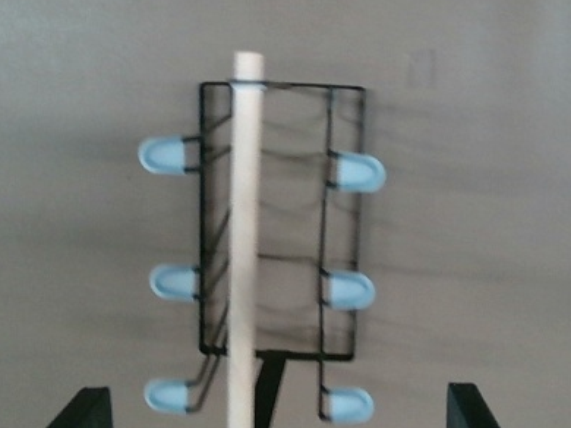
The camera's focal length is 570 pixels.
Q1. What three-part shift, in the hand's frame, reaches the rod at (249, 63), in mm? No need to be exact. Spell it out.
A1. Left: twenty-three millimetres; up: one hundred nine millimetres; forward: one hundred twenty-four millimetres.

